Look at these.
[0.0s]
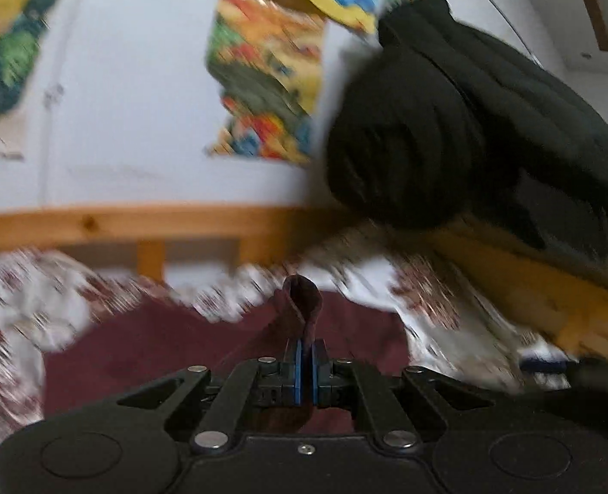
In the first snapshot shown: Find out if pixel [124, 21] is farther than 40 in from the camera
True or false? False
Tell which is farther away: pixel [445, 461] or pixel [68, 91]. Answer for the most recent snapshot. pixel [68, 91]
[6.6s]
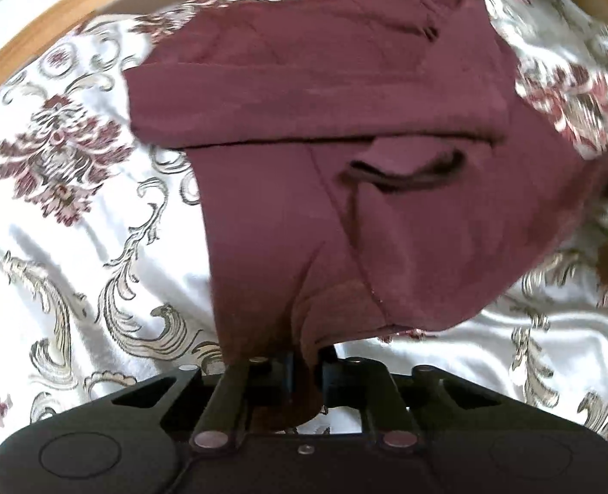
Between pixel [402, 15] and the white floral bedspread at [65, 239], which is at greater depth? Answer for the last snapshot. pixel [402, 15]
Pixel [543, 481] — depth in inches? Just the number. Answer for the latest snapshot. 1.4
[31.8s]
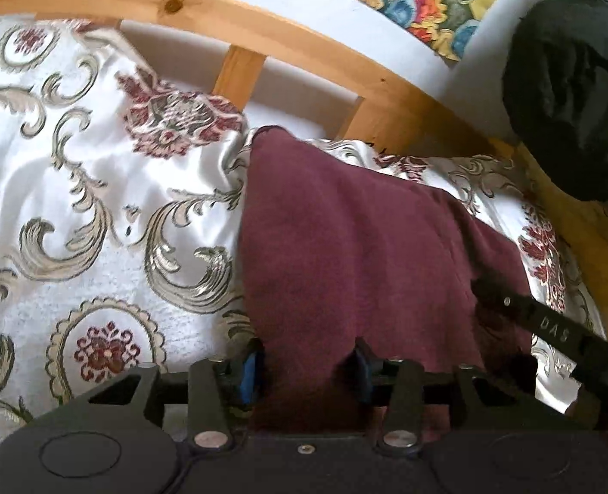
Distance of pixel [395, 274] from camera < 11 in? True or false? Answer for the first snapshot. False
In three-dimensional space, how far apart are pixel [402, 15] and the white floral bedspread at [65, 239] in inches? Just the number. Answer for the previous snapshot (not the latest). 17.0
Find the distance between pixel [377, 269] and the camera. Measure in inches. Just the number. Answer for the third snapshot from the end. 21.3
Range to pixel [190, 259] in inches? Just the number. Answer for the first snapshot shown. 21.2
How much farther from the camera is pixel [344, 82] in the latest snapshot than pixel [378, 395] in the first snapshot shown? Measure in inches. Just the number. 11.9
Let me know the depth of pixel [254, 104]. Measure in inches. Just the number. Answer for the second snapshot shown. 11.2
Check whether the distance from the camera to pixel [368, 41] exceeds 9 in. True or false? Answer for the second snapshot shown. True
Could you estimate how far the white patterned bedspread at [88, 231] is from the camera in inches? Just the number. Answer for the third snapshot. 7.0
